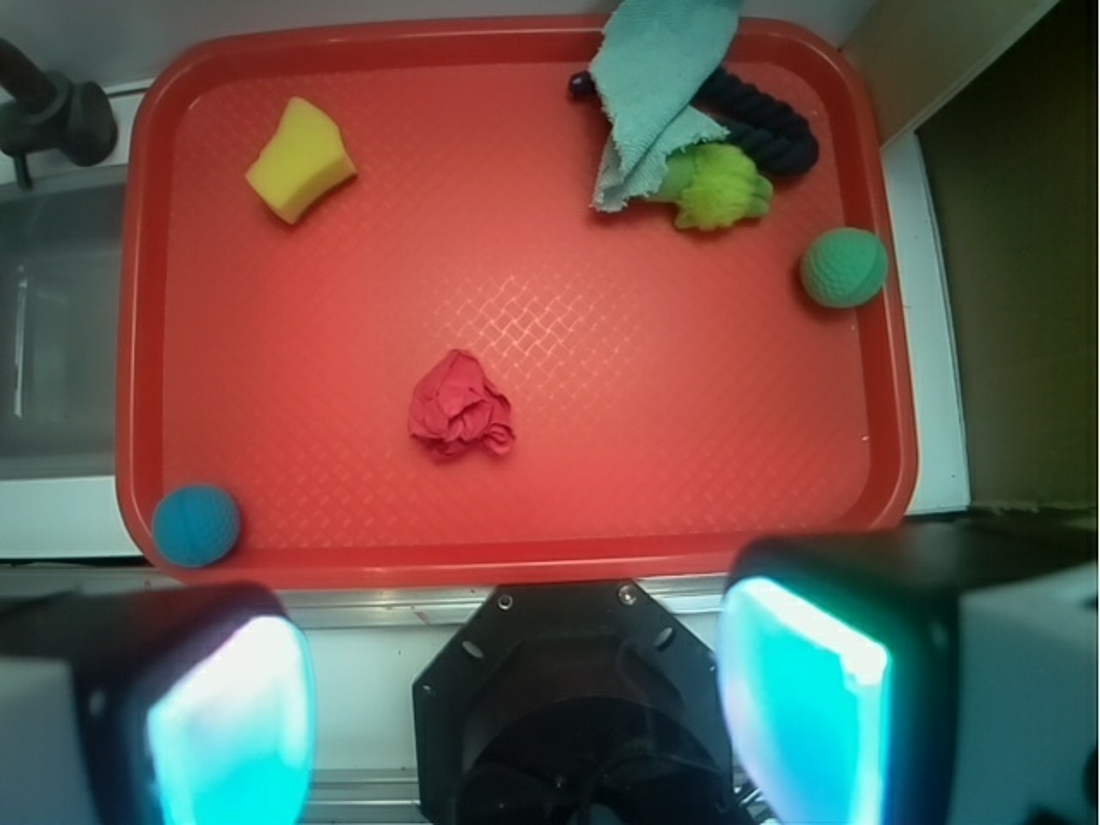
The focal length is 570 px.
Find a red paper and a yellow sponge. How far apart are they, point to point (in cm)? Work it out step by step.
Red paper: at (458, 406), depth ~ 25.4 cm
Yellow sponge: at (299, 160), depth ~ 27.5 cm
Offset in the image plane ~ 14.8 cm
Depth offset = 27.5 - 25.4 = 2.1 cm
Total distance = sqrt(offset in the image plane**2 + depth offset**2) = sqrt(14.8**2 + 2.1**2) = 14.9 cm
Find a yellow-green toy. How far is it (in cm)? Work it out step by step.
Location: (719, 186)
Edges: (710, 143), (710, 231)
Apparent size = 231 - 143 = 88 px
True size ~ 4.2 cm
Depth = focal length * true size / apparent size = 570 * 4.2 / 88 = 27.2 cm
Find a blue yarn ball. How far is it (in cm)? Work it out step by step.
Location: (196, 525)
Edges: (152, 526), (241, 526)
Apparent size = 241 - 152 = 89 px
True size ~ 4.0 cm
Depth = focal length * true size / apparent size = 570 * 4.0 / 89 = 25.6 cm
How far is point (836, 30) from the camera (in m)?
0.308
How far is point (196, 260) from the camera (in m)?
0.299
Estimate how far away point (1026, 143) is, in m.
0.245
